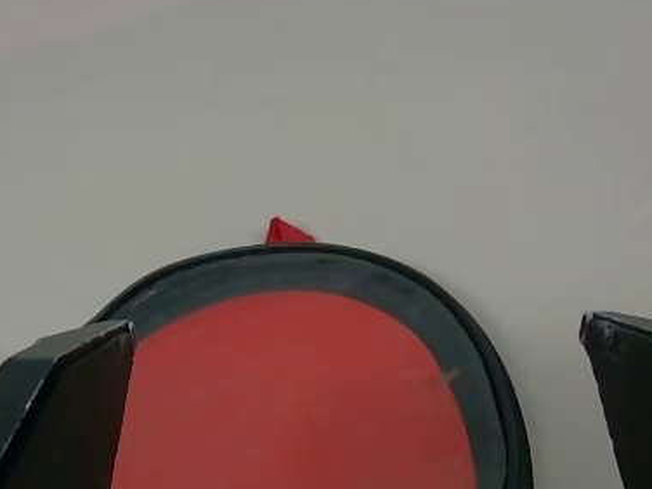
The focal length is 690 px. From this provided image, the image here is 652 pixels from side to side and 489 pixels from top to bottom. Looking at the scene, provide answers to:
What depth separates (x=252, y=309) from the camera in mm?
232

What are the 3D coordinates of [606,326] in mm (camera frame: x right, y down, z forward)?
(39, 12, 97)

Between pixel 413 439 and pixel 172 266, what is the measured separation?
11.2cm

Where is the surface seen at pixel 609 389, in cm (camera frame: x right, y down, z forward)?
(3.9, 2.0, 9.6)

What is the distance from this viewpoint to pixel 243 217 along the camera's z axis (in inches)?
10.46

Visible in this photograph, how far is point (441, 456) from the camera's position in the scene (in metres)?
0.183

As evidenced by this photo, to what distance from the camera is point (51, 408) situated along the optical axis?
0.068 m

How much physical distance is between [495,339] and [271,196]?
0.108m

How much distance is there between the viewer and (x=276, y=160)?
0.286 m

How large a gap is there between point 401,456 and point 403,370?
2.7 centimetres

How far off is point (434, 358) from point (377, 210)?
0.223 feet

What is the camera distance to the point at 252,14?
1.264 feet

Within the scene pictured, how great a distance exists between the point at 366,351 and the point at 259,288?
0.048 metres

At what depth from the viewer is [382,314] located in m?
0.219

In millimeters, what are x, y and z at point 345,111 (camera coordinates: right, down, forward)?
(8, -57, 299)

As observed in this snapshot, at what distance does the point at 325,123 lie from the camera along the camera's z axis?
29.6 cm

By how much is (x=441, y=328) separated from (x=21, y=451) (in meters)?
0.160

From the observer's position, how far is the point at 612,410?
0.313 feet
